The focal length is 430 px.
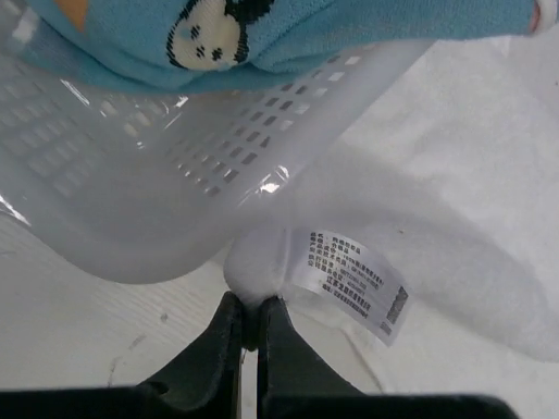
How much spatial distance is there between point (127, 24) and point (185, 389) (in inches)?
6.67

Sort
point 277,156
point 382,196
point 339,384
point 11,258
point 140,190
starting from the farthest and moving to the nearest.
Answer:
point 382,196 → point 11,258 → point 140,190 → point 277,156 → point 339,384

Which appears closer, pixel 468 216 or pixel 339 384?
pixel 339 384

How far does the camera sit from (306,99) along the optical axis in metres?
0.182

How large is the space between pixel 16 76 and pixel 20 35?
1.9cm

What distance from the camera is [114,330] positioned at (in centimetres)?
25.6

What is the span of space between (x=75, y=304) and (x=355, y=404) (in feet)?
0.823

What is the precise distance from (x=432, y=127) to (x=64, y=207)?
0.257 metres

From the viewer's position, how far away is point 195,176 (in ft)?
0.630

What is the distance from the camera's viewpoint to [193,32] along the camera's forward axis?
186 mm

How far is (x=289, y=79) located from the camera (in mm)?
200

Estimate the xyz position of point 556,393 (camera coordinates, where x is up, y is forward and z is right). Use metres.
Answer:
(-0.184, 0.410, 0.277)

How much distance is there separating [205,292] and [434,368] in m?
0.211

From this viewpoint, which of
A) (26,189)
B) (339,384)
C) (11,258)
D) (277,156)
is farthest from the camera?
(11,258)

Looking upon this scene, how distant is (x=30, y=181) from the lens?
0.141m

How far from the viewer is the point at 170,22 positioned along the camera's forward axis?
7.46 inches

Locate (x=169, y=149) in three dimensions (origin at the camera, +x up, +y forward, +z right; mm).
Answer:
(32, 233, -60)

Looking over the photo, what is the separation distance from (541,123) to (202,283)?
29.9 cm

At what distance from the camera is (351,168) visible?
0.973 ft

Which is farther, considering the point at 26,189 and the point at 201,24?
the point at 201,24

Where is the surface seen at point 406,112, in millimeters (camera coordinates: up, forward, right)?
(69, 304, 90)

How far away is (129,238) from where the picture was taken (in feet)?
0.497

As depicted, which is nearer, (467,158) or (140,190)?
(140,190)
